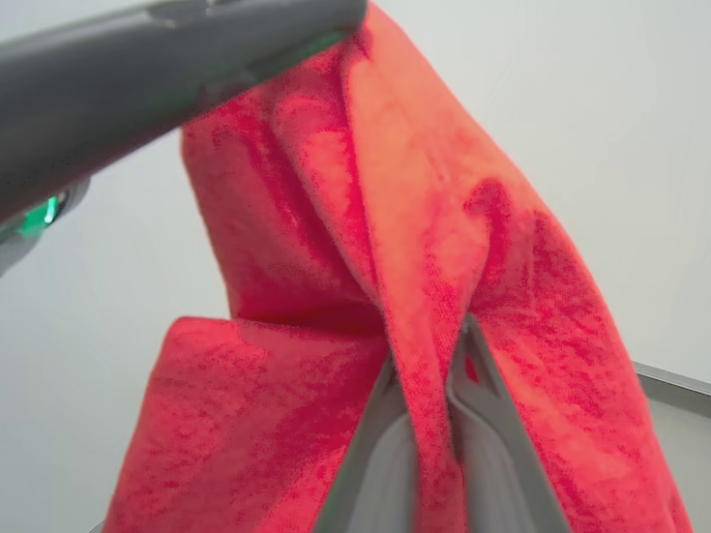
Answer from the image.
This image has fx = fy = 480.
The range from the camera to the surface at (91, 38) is 0.07 metres.
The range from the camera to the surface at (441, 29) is 0.58 metres.
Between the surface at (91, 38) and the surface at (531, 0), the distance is 0.54 metres.
